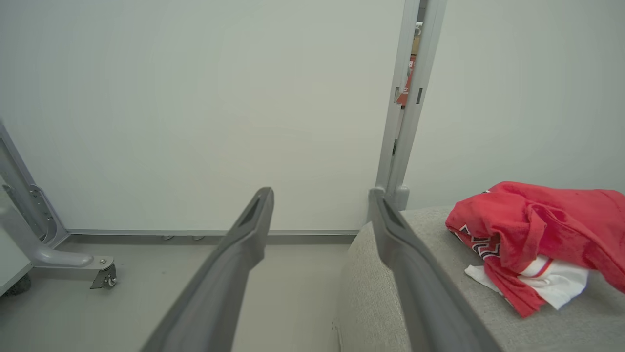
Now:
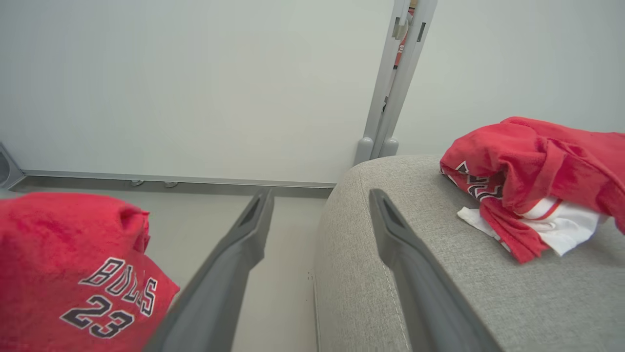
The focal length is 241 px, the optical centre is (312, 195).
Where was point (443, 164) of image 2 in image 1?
[448, 225]
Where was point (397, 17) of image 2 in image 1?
[397, 87]
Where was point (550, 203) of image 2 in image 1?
[542, 262]
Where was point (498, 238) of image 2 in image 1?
[501, 294]
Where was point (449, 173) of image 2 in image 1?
[455, 231]
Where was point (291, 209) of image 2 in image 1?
[311, 256]
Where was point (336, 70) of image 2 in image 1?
[345, 132]
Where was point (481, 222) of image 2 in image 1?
[486, 279]
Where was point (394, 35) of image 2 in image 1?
[395, 100]
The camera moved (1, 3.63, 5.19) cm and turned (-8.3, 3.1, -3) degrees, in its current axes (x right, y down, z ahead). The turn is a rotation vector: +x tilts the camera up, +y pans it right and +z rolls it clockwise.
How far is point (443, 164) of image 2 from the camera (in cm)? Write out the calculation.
Same point in image 1: (448, 225)
Lens distortion: small
Without the rotation = (448, 225) rotated by (8.3, -3.1, 3) degrees = (429, 196)
Disparity in y = 196 − 164 = 32 px
Pixels from centre = 196 − 195 = 1 px
Depth = (focal length × move down − pixels from centre × move ahead) / disparity = (241 × 3.63 − 1 × 5.19) / 32 = (874.83 − 5.19) / 32 = 869.64 / 32 = 27.2 cm
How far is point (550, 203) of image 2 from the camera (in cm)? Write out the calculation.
Same point in image 1: (542, 262)
Lens distortion: too large to triangulate
Estimated depth ≈ 19.8 cm
